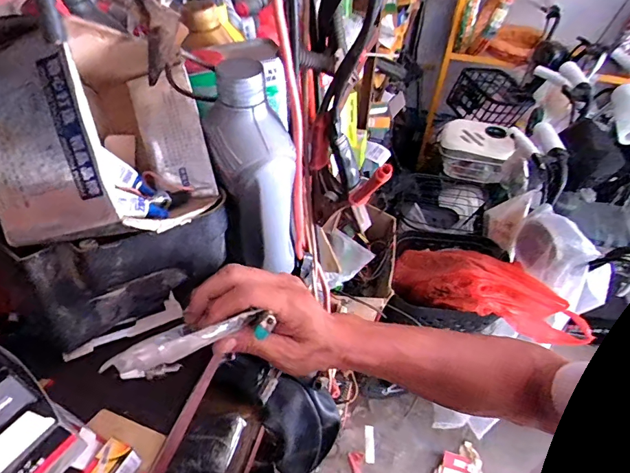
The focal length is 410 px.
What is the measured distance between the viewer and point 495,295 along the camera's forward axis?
100.7 cm

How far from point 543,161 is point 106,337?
107.2 cm

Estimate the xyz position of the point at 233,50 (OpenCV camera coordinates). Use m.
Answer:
(-0.090, -0.206, 0.453)

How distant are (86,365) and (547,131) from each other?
1.226m

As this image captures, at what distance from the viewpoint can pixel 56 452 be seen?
0.277m

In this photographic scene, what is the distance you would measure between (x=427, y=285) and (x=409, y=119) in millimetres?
1680

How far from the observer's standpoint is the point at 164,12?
0.265 metres

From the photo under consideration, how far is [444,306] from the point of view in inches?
41.76

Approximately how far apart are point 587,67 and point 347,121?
109.8cm

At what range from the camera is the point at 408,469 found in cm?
144.3

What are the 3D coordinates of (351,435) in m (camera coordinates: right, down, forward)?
(0.132, 0.723, 1.486)

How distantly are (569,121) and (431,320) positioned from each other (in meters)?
0.791

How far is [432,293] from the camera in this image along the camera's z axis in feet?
3.494

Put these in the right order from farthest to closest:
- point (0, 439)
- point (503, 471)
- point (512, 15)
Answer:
point (512, 15)
point (503, 471)
point (0, 439)

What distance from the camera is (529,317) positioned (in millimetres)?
995

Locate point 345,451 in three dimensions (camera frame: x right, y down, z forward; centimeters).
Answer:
(10.8, 76.7, 146.1)

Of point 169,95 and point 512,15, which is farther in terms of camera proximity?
point 512,15

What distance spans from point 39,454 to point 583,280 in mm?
1071

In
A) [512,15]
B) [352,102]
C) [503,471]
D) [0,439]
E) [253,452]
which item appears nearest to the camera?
[0,439]

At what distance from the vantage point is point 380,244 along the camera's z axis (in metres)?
1.210

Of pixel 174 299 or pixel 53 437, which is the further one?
pixel 174 299

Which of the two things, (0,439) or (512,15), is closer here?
(0,439)

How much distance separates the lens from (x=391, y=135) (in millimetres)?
2139
